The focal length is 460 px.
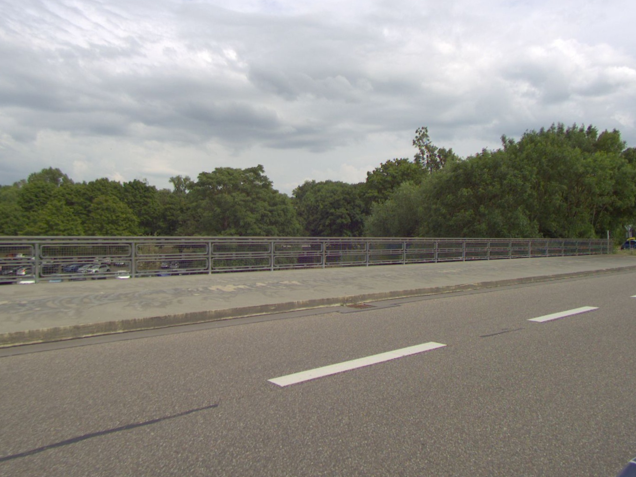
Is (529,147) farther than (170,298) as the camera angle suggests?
Yes

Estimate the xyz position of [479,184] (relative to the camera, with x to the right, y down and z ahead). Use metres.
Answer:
(10.81, -3.55, 32.69)

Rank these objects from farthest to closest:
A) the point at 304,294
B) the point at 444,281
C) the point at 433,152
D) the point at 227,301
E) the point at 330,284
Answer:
the point at 433,152, the point at 444,281, the point at 330,284, the point at 304,294, the point at 227,301

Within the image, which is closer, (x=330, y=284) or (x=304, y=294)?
(x=304, y=294)

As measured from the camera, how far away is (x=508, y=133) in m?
34.6

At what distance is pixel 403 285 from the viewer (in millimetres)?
12272

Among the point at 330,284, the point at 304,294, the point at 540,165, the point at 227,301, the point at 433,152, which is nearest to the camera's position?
the point at 227,301

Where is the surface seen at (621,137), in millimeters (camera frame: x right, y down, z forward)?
(20852, -6746, 34349)

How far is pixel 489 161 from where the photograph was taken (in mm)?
30779

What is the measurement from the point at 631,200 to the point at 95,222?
66349mm

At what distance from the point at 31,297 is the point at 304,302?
5.27m

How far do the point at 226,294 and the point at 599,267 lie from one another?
56.9 ft

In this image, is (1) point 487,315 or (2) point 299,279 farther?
(2) point 299,279

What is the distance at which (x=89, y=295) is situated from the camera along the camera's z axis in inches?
345

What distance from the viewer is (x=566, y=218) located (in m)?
37.4

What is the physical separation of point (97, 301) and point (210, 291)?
7.85ft

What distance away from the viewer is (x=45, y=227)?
66305 mm

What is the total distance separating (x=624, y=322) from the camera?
28.0 feet

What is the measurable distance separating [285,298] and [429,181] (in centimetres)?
3406

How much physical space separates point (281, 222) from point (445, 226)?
4003 centimetres

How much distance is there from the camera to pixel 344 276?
13.7m

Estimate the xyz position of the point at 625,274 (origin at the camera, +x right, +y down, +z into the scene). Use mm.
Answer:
(11833, 1343, 19326)

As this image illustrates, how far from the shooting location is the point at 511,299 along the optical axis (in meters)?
11.5
